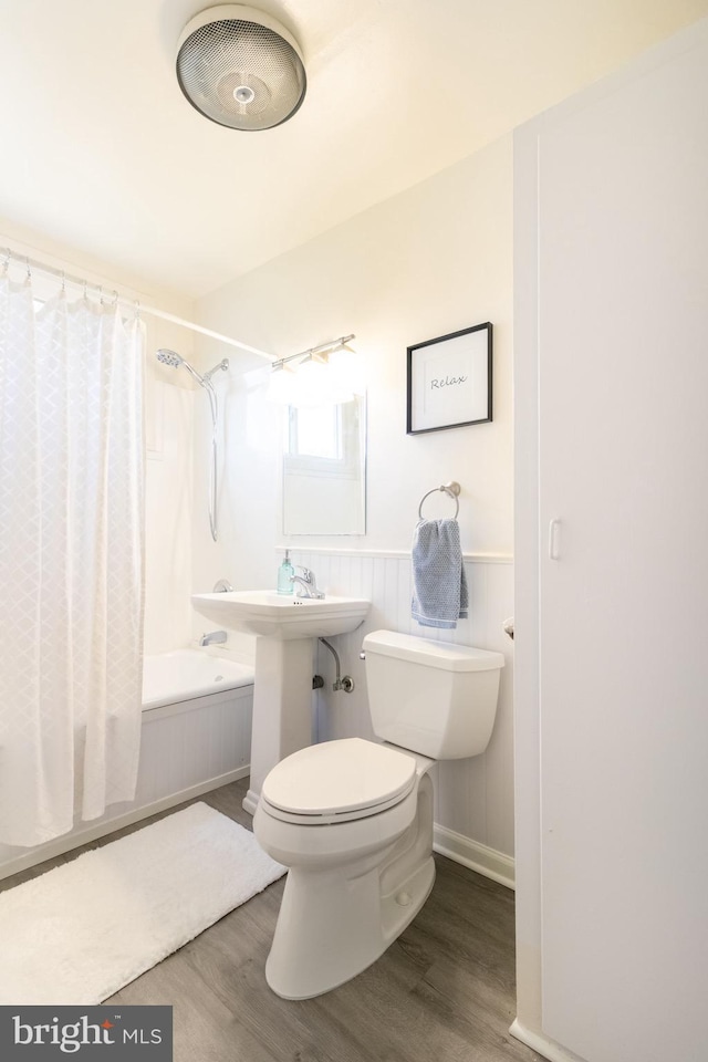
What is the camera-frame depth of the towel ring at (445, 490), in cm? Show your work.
Edges: (418, 505), (459, 505)
True size across the view ≈ 14.8 cm
Apparent size = 459 − 418 = 41 px
Focal length ≈ 490 px
Distance from the camera = focal length × true size / apparent size = 490 × 14.8 / 41 = 176.9 cm
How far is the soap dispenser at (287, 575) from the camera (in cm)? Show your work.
Edges: (287, 550), (284, 595)
True size across the view ≈ 20.6 cm
Apparent size = √((287 − 284)² + (595 − 550)²) = 45 px
Distance from the camera = focal length × true size / apparent size = 490 × 20.6 / 45 = 224.3 cm
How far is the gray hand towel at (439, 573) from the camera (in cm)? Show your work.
Edges: (439, 519), (439, 629)
True size across the view ≈ 36.9 cm
Apparent size = 629 − 519 = 110 px
Distance from the camera = focal length × true size / apparent size = 490 × 36.9 / 110 = 164.4 cm
